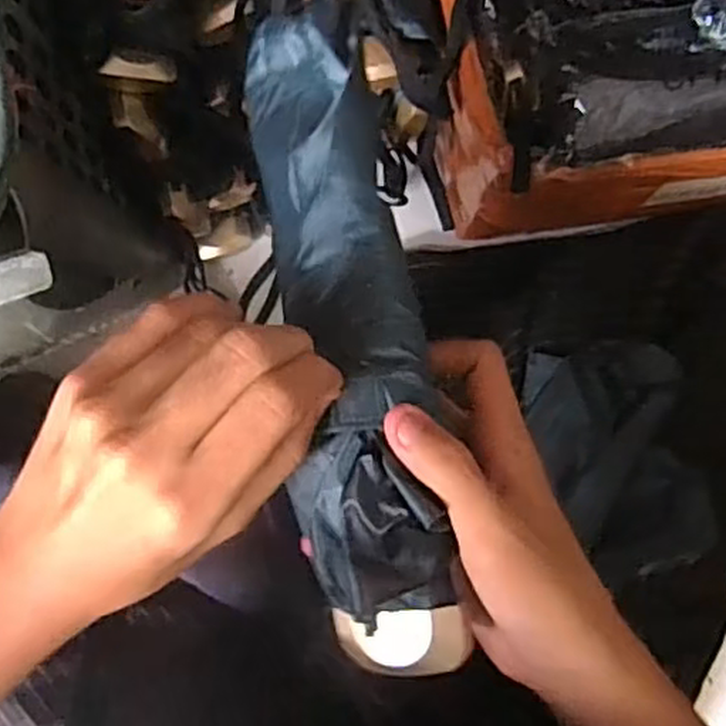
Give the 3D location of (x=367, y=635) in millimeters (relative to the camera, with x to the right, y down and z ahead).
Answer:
(2, 100, 298)

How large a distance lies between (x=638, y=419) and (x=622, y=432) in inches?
0.45

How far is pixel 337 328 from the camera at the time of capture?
28.9cm

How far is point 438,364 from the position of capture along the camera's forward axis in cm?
32.3

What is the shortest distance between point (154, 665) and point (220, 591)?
0.268ft

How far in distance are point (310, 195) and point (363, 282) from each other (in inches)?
1.48

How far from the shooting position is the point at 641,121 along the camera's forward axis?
421mm

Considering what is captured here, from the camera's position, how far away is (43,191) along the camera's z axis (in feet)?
1.215

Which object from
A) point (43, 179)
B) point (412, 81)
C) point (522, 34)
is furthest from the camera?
point (412, 81)

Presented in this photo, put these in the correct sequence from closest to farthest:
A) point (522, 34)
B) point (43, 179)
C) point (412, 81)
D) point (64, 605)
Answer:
point (64, 605)
point (43, 179)
point (522, 34)
point (412, 81)

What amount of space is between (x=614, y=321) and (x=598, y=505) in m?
0.106

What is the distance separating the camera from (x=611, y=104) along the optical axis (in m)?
0.413

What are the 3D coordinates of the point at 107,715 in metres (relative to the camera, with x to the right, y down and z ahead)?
(-0.159, 0.219, 0.502)

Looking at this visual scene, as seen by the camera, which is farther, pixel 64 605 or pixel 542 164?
pixel 542 164

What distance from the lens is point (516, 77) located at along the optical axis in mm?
436

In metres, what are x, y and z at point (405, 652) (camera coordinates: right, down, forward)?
(0.015, 0.105, 0.295)

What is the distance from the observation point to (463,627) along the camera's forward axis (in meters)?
0.294

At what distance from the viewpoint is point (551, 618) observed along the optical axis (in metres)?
0.279

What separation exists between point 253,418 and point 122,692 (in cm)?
35.6

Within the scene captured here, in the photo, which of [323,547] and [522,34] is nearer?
[323,547]

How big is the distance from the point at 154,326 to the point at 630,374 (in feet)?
0.976

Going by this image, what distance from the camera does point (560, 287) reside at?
1.723 ft

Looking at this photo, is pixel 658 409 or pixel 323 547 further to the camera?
pixel 658 409
